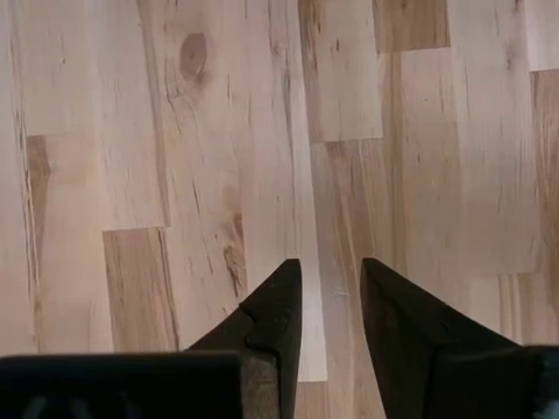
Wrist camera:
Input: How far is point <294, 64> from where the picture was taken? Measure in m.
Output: 0.228 meters
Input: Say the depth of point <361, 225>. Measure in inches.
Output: 8.9 inches
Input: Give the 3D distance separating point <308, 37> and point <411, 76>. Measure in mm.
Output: 66 millimeters
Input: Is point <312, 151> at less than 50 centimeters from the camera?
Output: yes
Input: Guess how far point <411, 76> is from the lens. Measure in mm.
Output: 221 millimeters
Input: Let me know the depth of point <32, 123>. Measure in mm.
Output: 243 millimeters
